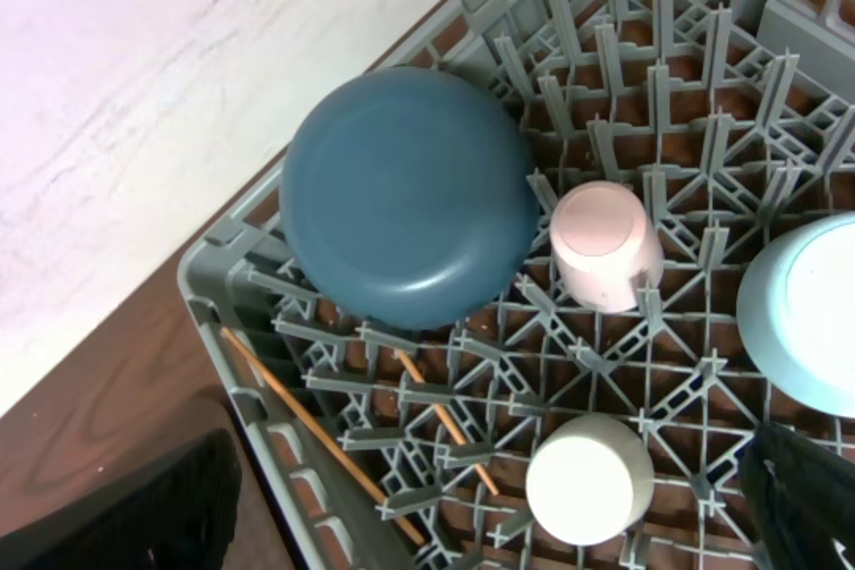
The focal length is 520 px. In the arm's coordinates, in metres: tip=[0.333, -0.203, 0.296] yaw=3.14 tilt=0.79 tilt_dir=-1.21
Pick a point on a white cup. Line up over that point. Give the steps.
White cup: at (591, 464)
Where the gripper would land: (608, 451)
Error right in the image: about -0.010 m
Error up in the image: about -0.007 m
Image right, in the arm's axes = (cos(yaw), sin(yaw)) = (cos(3.14), sin(3.14)) = (-1.000, 0.002)
Image up, in the arm's axes = (-sin(yaw), cos(yaw)) = (-0.002, -1.000)
Move = error right * image right + error up * image up = -0.010 * (-1.000, 0.002) + (-0.007) * (-0.002, -1.000) = (0.010, 0.007) m
Goal = tip + move = (0.333, -0.203) + (0.010, 0.007) = (0.343, -0.196) m
Length of the move = sqrt(0.010^2 + 0.007^2) = 0.012 m
Already lined up (within 0.02 m)? 0.012 < 0.02, so yes
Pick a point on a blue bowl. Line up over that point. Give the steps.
Blue bowl: at (409, 203)
Where the gripper would land: (608, 451)
Error right in the image: about -0.122 m
Error up in the image: about 0.160 m
Image right, in the arm's axes = (cos(yaw), sin(yaw)) = (cos(3.14), sin(3.14)) = (-1.000, 0.002)
Image up, in the arm's axes = (-sin(yaw), cos(yaw)) = (-0.002, -1.000)
Move = error right * image right + error up * image up = -0.122 * (-1.000, 0.002) + 0.160 * (-0.002, -1.000) = (0.122, -0.160) m
Goal = tip + move = (0.333, -0.203) + (0.122, -0.160) = (0.455, -0.363) m
Length of the move = sqrt(0.122^2 + (-0.160)^2) = 0.201 m
Already lined up (within 0.02 m)? 0.201 >= 0.02, so no
